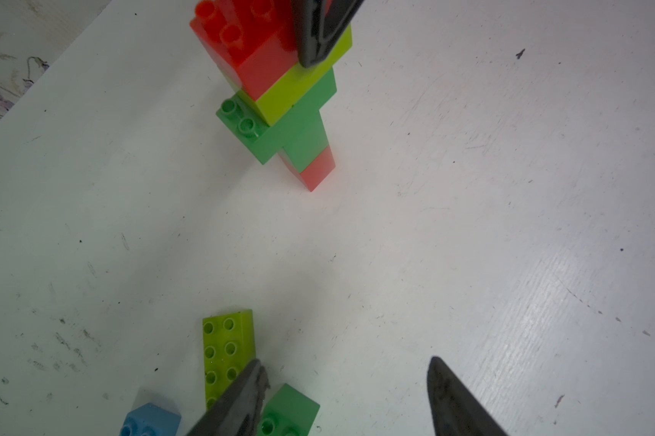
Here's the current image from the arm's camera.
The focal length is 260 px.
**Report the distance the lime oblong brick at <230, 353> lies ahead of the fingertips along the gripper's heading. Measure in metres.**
0.066 m ahead.

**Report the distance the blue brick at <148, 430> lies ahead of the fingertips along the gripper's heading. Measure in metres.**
0.040 m ahead.

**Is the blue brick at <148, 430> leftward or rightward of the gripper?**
Looks like left.

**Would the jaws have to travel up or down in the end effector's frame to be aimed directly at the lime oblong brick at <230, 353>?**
Move the gripper down.

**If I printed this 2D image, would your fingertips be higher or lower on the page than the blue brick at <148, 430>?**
In the 2D image, the fingertips appear higher than the blue brick at <148, 430>.

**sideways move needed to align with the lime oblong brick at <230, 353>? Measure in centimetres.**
Roughly 8.6 cm to the left.

